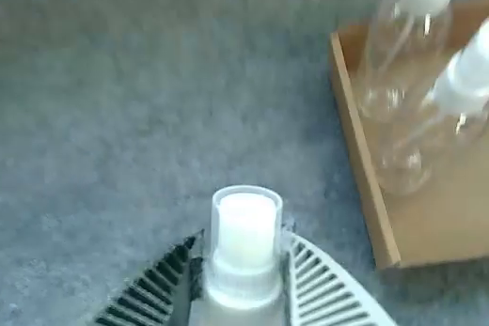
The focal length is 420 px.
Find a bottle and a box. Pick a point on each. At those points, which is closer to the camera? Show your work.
Bottle: at (410, 25), depth ~ 21.2 cm
Box: at (468, 213), depth ~ 27.1 cm
Comparison: 21.2 < 27.1
Closer to the camera: bottle
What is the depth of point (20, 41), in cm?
36.2
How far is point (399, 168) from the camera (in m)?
0.277
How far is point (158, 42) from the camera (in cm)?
34.0
